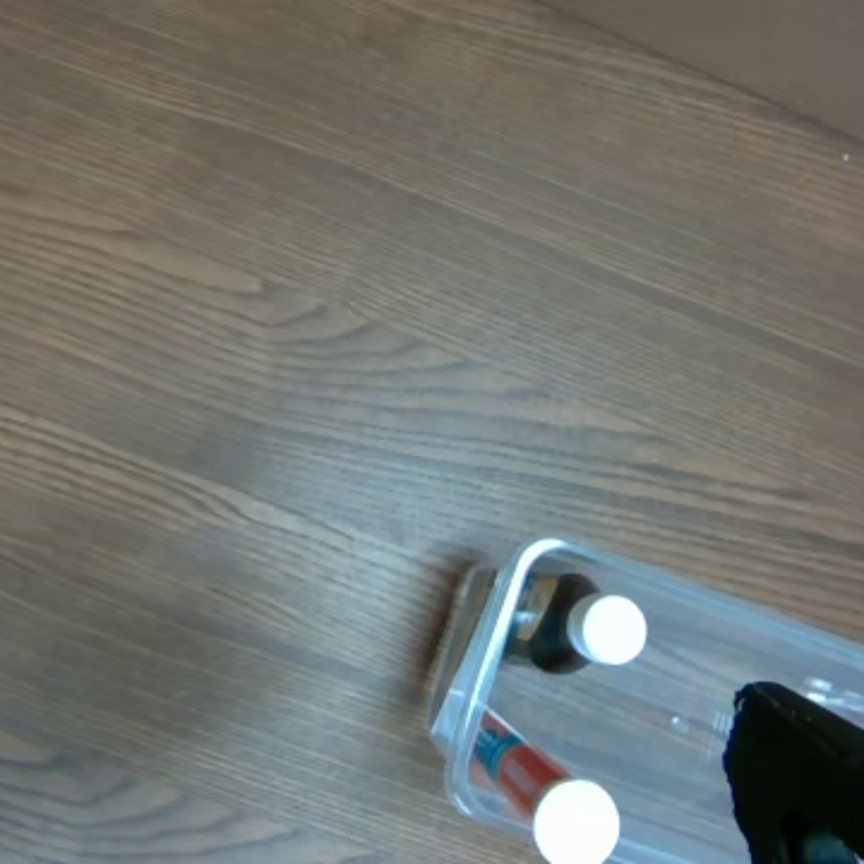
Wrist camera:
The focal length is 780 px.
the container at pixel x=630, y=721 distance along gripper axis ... 267 millimeters.
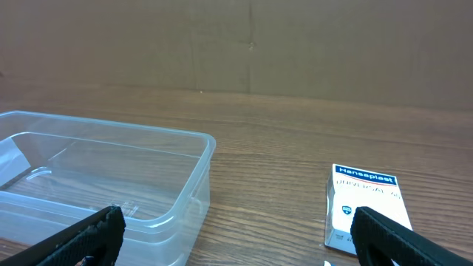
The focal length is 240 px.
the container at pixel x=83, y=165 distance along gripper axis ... 234 millimeters.
